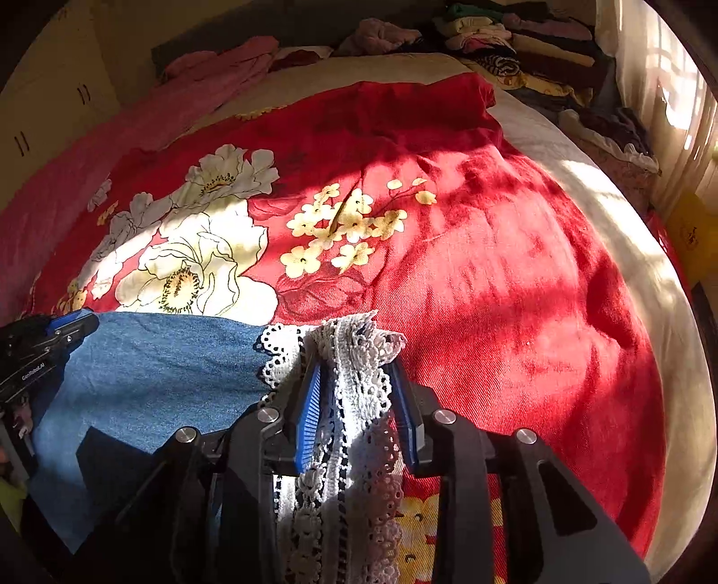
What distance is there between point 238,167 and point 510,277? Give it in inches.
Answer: 11.7 inches
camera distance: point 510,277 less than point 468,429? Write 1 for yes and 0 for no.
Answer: 0
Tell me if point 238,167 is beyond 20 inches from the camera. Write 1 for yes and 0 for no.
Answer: 0
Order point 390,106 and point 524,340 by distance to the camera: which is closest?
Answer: point 524,340
